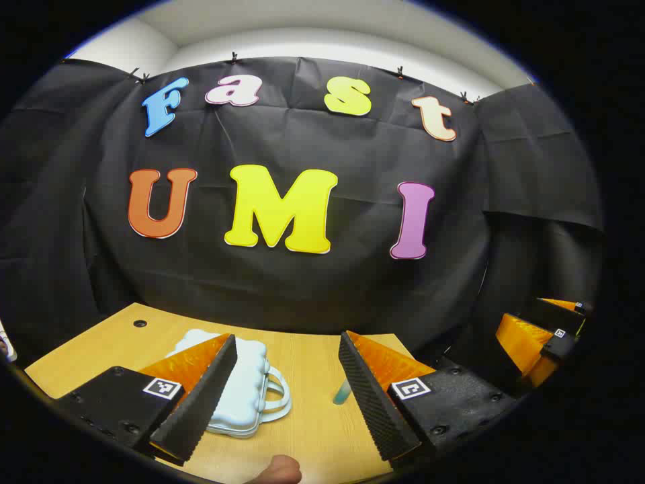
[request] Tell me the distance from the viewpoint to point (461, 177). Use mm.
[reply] 660 millimetres
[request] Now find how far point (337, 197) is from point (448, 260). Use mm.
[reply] 481 millimetres
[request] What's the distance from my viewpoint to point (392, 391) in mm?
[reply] 65 millimetres
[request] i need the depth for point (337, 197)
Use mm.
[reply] 625 millimetres
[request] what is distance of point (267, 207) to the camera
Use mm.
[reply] 603 millimetres
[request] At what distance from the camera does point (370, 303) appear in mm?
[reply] 682 millimetres
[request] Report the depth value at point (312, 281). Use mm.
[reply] 645 millimetres
